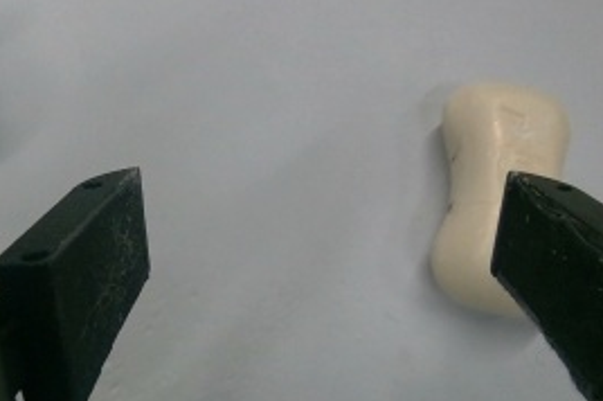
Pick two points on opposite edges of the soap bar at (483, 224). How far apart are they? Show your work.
True span ≈ 8.5 cm
Edge pixels: (465, 302), (515, 87)
Span in pixels = √((515 − 465)² + (302 − 87)²) = 221 px
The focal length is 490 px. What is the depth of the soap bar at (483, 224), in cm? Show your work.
Distance from the camera = focal length × true span ÷ span in pixels = 490 × 8.5 ÷ 221 = 18.8 cm
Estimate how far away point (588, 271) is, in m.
0.077
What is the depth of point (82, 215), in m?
0.083
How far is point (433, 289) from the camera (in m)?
0.189
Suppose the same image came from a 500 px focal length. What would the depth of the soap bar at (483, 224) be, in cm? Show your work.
Distance from the camera = focal length × true span ÷ span in pixels = 500 × 8.5 ÷ 221 = 19.2 cm
